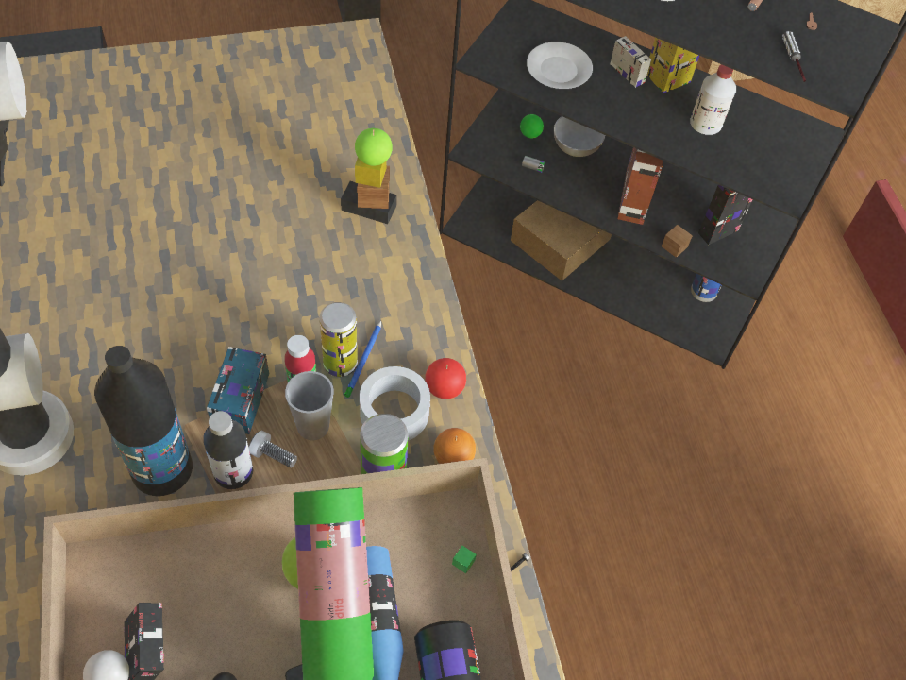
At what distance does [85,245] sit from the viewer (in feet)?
5.717

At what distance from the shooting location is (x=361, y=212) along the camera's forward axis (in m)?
1.801

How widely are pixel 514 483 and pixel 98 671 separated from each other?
125.5 cm

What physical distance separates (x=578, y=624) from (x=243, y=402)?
1051 mm

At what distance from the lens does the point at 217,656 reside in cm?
139.7

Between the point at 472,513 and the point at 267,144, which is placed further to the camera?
the point at 267,144

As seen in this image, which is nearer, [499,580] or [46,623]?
[46,623]

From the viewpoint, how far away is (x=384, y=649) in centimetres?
135.7

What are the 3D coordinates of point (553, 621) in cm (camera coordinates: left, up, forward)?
(-21.3, -59.8, 225.5)

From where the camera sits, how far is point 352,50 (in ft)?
6.635

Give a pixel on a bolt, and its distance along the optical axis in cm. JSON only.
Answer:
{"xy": [270, 450], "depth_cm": 153.5}

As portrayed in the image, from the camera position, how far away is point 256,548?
1480 millimetres

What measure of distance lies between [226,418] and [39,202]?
63.6cm

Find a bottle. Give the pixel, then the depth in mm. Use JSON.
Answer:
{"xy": [143, 422], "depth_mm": 1337}

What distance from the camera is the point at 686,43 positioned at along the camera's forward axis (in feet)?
6.455

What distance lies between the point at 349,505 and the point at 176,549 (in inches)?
12.20

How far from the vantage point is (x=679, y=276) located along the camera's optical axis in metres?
2.759

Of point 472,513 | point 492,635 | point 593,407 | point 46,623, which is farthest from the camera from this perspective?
point 593,407

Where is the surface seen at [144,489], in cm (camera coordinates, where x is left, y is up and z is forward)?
(43.6, -21.2, 150.3)
